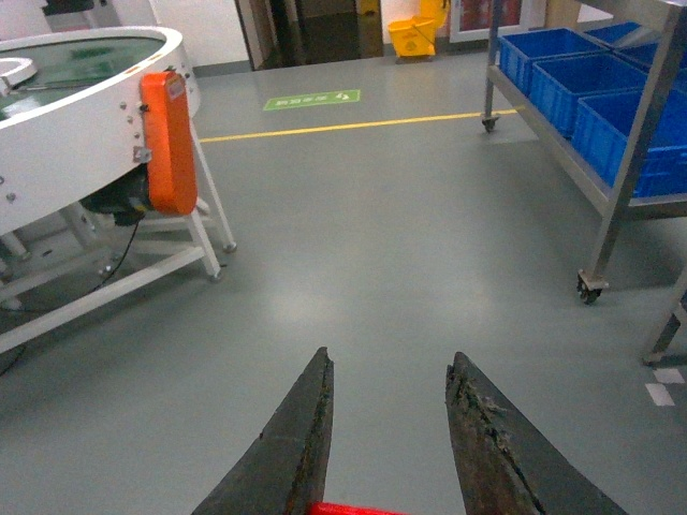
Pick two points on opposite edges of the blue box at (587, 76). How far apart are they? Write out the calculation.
Real span ≈ 38.1 cm
Edge pixels: (538, 109), (615, 58)
Apparent span = √((615 − 538)² + (109 − 58)²) = 92 px
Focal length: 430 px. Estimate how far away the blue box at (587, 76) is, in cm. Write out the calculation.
Distance from the camera = focal length × real span ÷ apparent span = 430 × 38.1 ÷ 92 = 178.1 cm
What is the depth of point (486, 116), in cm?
254.4
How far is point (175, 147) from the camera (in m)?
1.333
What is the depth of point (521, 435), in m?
0.072
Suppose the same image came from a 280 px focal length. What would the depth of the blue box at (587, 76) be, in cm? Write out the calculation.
Distance from the camera = focal length × real span ÷ apparent span = 280 × 38.1 ÷ 92 = 116.0 cm
